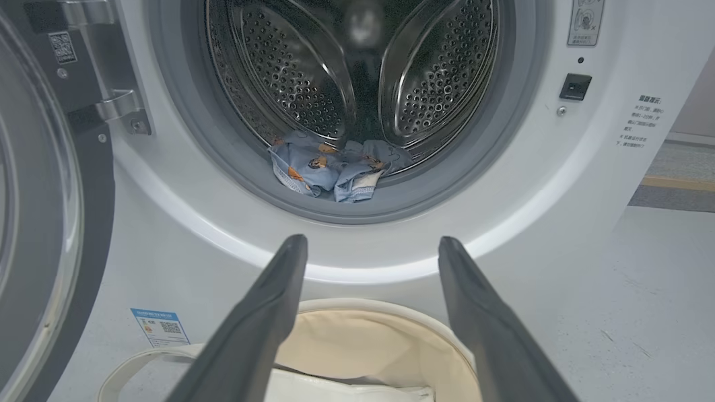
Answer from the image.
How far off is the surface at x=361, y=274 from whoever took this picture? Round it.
approximately 41 cm
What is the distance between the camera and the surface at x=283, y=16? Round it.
approximately 57 cm
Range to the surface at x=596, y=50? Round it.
approximately 26 cm
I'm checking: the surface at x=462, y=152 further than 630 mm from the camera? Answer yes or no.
no
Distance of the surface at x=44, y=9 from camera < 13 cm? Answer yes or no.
no
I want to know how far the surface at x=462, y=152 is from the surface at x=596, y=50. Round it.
approximately 14 cm
